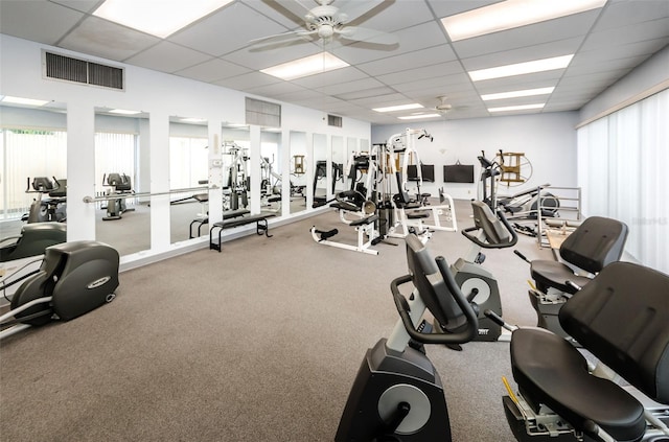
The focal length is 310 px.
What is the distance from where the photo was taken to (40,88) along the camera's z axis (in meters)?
3.31

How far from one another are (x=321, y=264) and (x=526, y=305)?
2.48 metres

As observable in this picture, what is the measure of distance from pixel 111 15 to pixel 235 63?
1.51 meters

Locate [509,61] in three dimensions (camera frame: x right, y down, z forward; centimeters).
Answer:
(233, -213, 411)

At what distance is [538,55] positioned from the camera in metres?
3.93

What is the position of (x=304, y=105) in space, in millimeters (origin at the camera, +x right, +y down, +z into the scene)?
(-695, -2706, 7180)

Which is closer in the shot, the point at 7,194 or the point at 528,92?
the point at 7,194

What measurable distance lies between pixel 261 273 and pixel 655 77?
18.1 ft

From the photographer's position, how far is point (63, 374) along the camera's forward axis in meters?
2.07

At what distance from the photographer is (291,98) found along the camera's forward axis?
6.41 metres

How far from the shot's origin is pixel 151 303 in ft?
10.2

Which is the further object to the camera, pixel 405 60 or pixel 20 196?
pixel 20 196

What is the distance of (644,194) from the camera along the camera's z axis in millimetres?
4027

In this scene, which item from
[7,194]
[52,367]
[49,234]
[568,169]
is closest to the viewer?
[52,367]

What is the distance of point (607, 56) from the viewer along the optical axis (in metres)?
3.95

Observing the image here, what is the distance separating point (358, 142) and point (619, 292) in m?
9.14

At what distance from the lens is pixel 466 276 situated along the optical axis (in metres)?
2.31

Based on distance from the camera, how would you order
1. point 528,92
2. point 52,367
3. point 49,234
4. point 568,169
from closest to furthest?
point 52,367
point 49,234
point 528,92
point 568,169

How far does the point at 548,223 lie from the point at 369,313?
3911mm

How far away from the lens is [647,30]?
3186 millimetres

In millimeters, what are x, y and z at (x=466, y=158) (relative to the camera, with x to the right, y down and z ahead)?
(4338, -2058, 10102)

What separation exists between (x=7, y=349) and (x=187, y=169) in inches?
157

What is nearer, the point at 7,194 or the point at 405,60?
the point at 405,60
